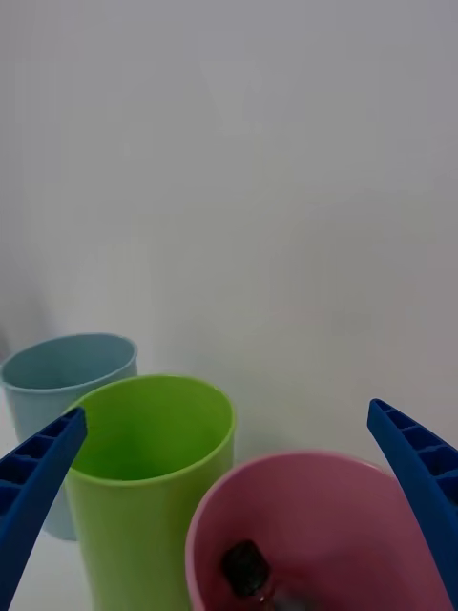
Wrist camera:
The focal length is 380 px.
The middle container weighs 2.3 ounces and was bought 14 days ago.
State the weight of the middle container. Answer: The middle container weighs 2.3 ounces.
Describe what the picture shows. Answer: Three open containers in light blue, green and pink stand in front of a plain pale wall, with a dark object inside the pink one and blue gripper fingers at both sides.
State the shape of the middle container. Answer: Cylindrical, with a round opening
What is the depth separation between the spot at <301, 535> and the spot at <106, 421>, the farther of the two? Answer: Roughly 10cm
For this image, is the camera closer to the spot at <155, 439> or not, when compared with the point @ <246, 564>? Answer yes or no. Answer: No
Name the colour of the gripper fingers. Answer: Dark blue
